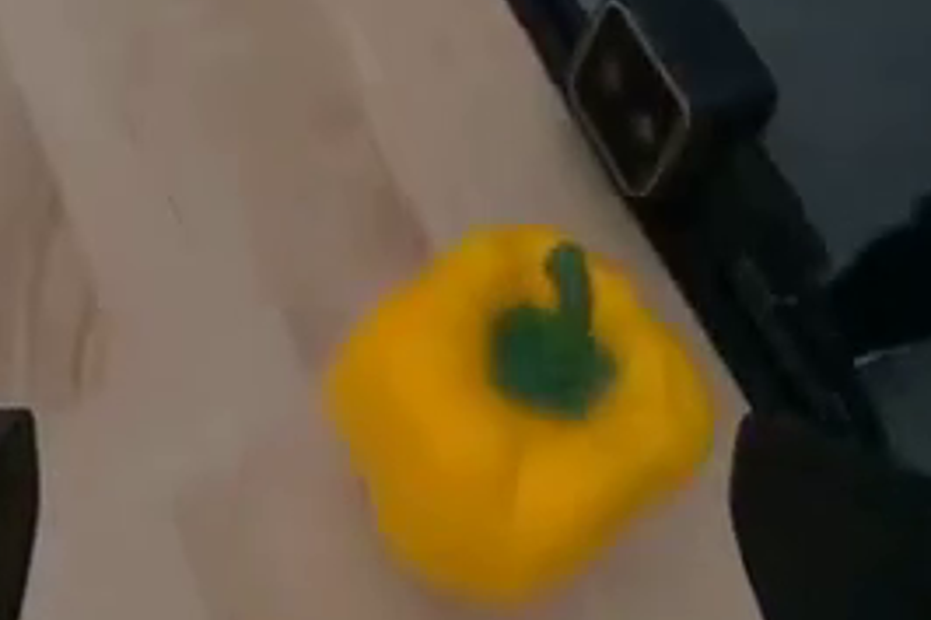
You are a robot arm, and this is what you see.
To pick up the yellow pepper near column 516, row 394, how wide is it across? 2.7 inches
The yellow pepper near column 516, row 394 is how far from the camera? 8.7 inches
